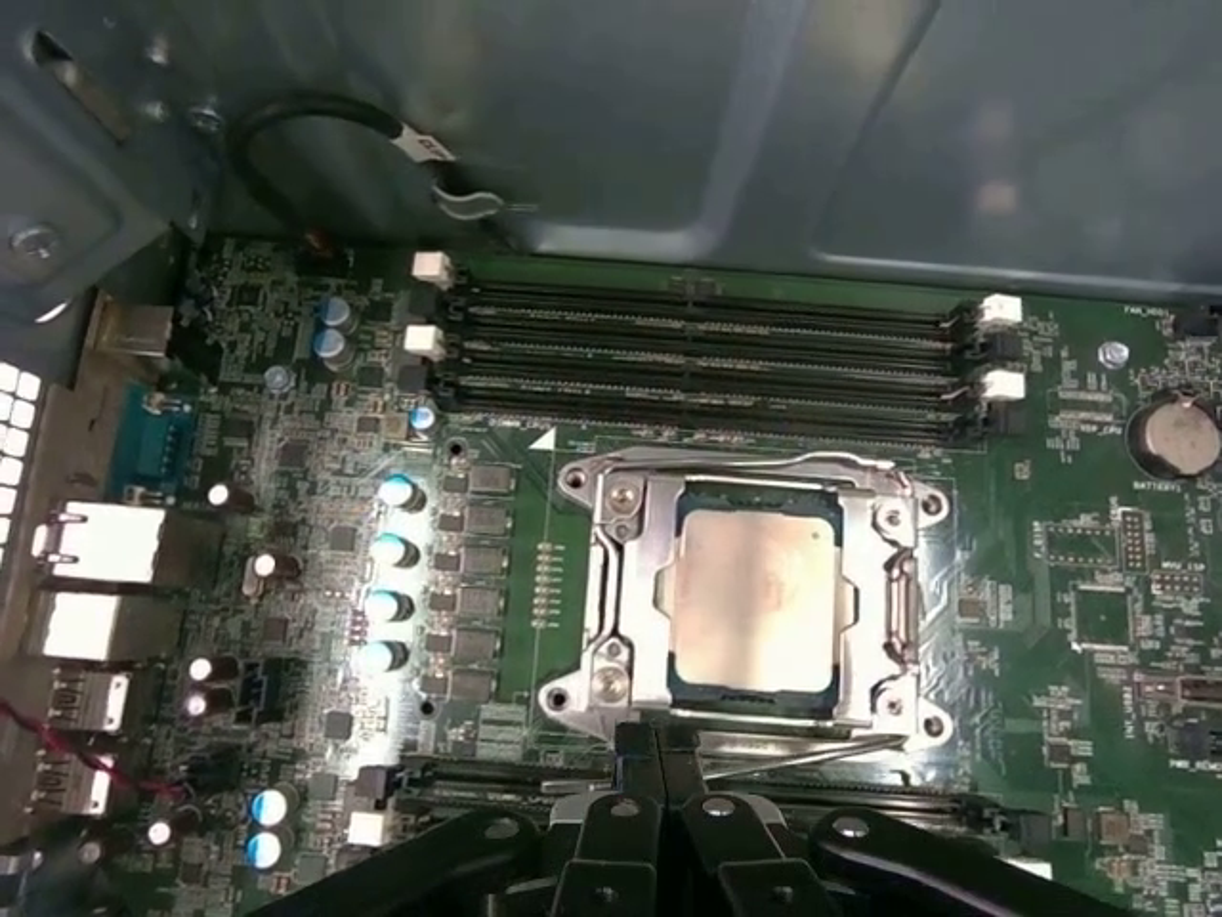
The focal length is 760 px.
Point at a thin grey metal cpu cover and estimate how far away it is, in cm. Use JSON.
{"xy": [631, 575], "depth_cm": 18.9}
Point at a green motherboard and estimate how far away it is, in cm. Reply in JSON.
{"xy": [1070, 575], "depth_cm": 19.7}
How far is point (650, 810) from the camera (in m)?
0.11
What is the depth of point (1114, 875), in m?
0.18
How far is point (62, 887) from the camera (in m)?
0.17
